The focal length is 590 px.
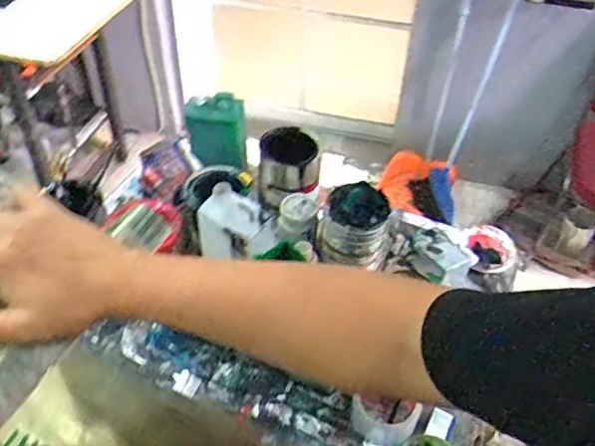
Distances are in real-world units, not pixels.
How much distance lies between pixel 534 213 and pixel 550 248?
0.777ft

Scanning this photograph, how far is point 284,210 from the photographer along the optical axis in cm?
95.5

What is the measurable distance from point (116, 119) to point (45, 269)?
2.060m

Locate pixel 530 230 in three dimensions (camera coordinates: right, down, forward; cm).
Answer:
(94.7, 3.0, 238.0)

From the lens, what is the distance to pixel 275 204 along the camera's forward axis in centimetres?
97.9

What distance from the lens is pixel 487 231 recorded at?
106.9cm

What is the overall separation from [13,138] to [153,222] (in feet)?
5.782

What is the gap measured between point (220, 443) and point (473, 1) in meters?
1.890

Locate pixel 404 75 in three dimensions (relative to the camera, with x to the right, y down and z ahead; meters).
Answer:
(0.475, -0.660, 2.611)

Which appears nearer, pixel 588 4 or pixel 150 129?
pixel 588 4

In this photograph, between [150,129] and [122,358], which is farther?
[150,129]

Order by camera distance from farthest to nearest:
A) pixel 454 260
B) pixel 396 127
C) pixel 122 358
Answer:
1. pixel 396 127
2. pixel 454 260
3. pixel 122 358

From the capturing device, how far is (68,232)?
44.9cm

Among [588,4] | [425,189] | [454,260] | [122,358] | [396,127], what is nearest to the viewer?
[122,358]

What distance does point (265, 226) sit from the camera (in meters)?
0.794

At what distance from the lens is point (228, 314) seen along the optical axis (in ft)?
1.452

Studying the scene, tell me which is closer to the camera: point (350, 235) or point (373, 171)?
point (350, 235)

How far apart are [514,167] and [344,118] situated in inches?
32.18

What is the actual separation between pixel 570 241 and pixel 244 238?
1.699 metres

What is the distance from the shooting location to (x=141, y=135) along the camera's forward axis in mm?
2441

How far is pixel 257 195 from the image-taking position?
972mm

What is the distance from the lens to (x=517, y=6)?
6.596 ft

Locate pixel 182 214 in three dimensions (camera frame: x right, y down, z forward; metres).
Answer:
(-0.173, -0.013, 0.885)
